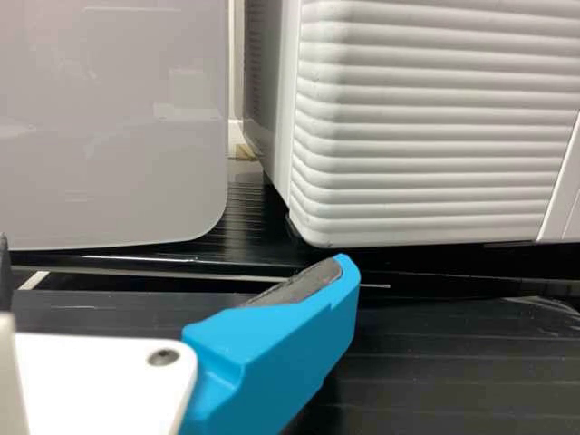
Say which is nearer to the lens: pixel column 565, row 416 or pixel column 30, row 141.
pixel column 565, row 416
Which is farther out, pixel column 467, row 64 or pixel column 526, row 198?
pixel column 526, row 198
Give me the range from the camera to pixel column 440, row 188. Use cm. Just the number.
24.7
